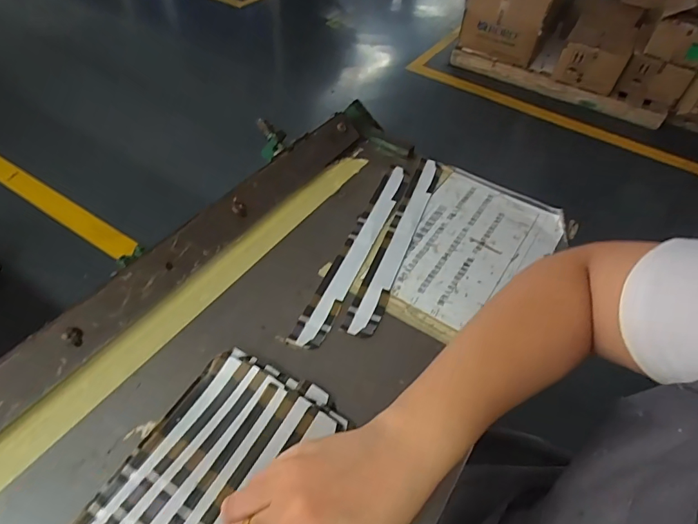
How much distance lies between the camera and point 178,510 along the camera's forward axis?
0.286 metres

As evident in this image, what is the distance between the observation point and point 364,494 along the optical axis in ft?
0.783

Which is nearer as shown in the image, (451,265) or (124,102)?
(451,265)

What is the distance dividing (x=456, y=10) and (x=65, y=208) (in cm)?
224.8

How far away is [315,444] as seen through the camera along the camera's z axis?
265 mm

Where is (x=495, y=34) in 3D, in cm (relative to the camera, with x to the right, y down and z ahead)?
(68.7, -106.7, 208.7)

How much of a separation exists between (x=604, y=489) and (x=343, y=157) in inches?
16.49

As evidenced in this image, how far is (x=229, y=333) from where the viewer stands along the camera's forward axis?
0.372 metres

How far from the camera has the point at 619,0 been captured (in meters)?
2.124

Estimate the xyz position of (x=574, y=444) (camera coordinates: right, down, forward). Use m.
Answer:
(0.258, 0.208, 0.509)

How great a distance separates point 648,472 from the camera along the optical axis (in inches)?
8.01

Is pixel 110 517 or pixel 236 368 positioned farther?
pixel 236 368

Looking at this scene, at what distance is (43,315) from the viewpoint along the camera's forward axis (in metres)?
1.332

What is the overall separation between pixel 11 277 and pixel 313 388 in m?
1.374

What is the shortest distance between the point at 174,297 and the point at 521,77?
7.411ft

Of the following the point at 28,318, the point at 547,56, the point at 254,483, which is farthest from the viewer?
the point at 547,56

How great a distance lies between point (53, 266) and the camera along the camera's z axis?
1.345 m

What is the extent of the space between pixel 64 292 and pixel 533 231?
4.518ft

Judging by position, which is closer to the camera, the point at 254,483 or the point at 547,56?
the point at 254,483

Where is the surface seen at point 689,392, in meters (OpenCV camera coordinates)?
(0.181, 0.069, 0.236)

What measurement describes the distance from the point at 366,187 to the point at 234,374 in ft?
0.858

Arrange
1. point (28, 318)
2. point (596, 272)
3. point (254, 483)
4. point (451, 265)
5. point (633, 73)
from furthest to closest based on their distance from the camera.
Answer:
point (633, 73), point (28, 318), point (451, 265), point (596, 272), point (254, 483)

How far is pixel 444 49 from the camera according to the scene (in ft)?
7.526
